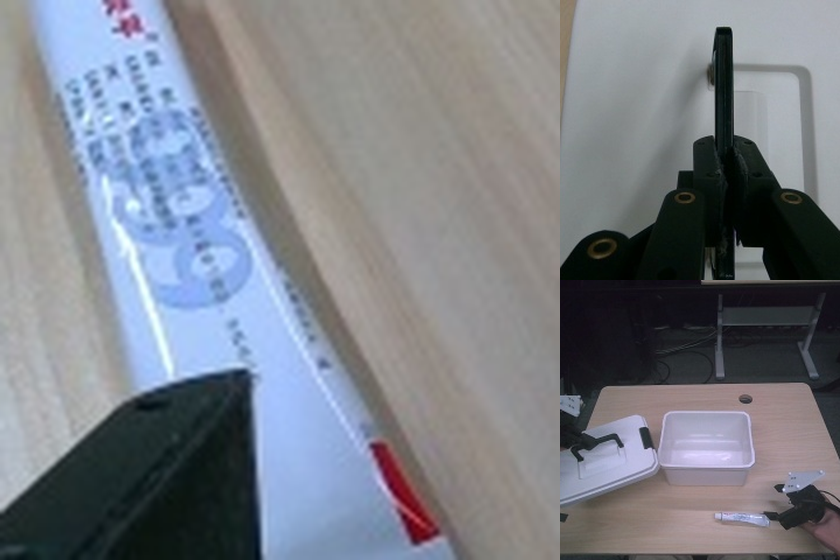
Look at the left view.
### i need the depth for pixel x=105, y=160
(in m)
About 0.151 meters.

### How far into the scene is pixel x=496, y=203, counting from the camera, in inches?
About 6.1 inches.

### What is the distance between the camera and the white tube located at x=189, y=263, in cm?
About 14.2 centimeters.

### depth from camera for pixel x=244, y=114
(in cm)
About 17.4 centimeters.

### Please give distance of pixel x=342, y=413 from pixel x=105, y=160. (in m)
About 0.050 meters.

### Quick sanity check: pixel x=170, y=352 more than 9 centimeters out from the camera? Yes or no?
Yes.

